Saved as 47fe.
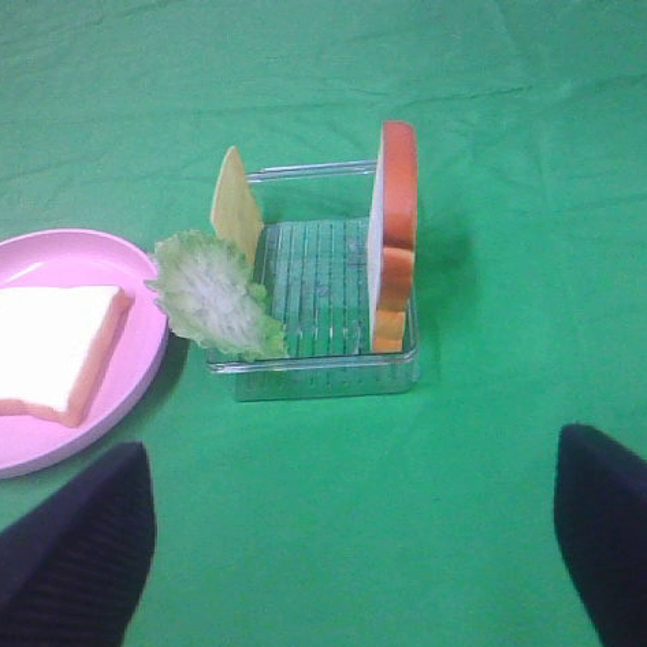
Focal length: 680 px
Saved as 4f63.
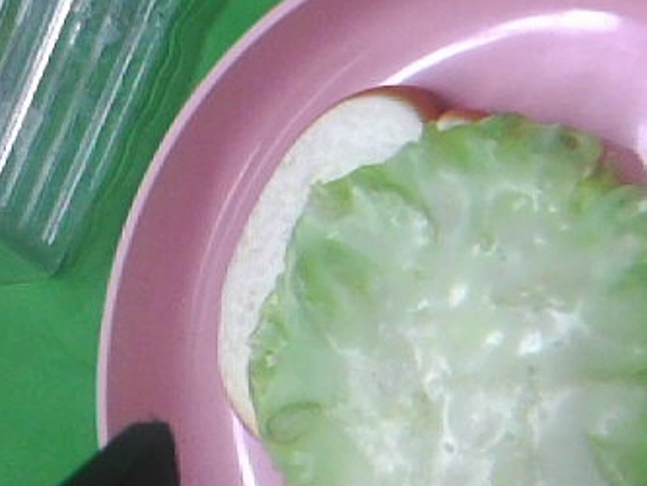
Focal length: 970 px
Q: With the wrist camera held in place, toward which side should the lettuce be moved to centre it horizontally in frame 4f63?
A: left
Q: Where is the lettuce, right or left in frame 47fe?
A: left
